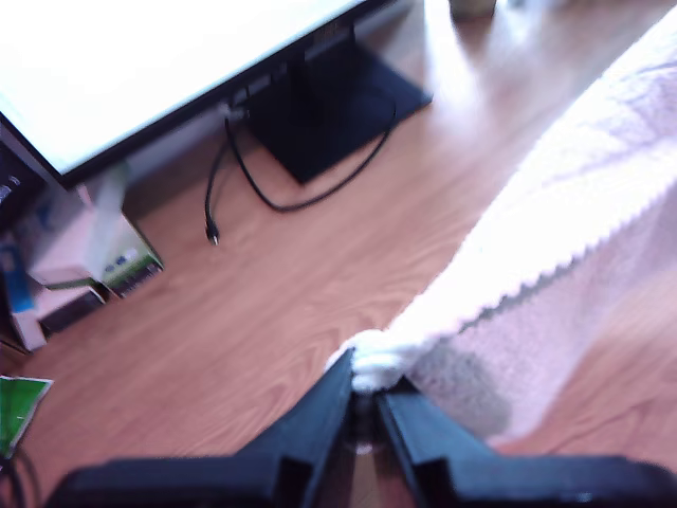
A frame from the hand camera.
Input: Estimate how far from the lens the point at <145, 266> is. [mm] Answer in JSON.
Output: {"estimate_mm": 459}
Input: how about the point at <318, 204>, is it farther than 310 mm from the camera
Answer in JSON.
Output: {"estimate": true}
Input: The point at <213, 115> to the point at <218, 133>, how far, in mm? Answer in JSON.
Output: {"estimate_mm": 21}
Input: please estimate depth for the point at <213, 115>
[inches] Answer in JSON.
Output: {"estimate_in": 22.4}
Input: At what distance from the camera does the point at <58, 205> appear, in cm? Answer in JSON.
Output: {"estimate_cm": 46.0}
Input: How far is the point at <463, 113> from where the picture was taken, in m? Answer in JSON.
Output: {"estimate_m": 0.513}
